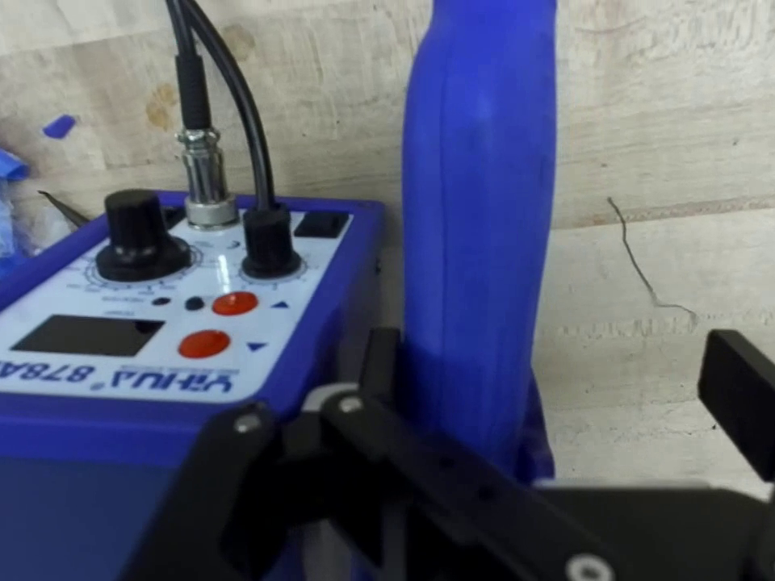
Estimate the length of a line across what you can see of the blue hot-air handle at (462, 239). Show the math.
True size ≈ 3.5 cm
Edges: (403, 239), (547, 241)
Size in the image = √((547 - 403)² + (241 - 239)²) = 144 px
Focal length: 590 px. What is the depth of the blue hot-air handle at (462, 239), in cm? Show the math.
Distance from the camera = focal length · true size / size in the image = 590 · 3.5 / 144 = 14.3 cm
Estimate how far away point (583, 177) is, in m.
0.23
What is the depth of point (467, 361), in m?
0.15
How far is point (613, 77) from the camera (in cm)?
21.1
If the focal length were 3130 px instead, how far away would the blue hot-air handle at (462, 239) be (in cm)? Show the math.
Distance from the camera = focal length · true size / size in the image = 3130 · 3.5 / 144 = 76.1 cm
